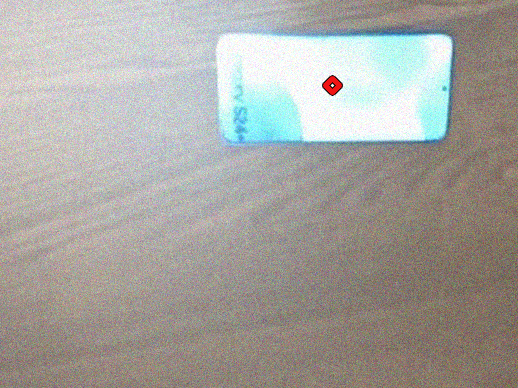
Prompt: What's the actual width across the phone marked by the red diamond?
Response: approx. 2.9 inches

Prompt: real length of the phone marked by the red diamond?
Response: approx. 6.3 inches

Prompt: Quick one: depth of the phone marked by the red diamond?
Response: approx. 15.1 inches

